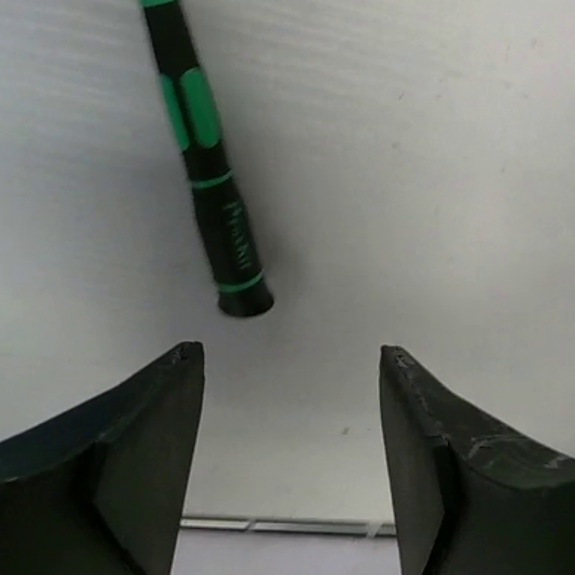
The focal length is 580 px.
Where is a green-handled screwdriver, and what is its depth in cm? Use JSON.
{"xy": [220, 212], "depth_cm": 16.9}
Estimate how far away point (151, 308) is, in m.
0.202
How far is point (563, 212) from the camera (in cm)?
20.0
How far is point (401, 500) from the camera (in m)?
0.111
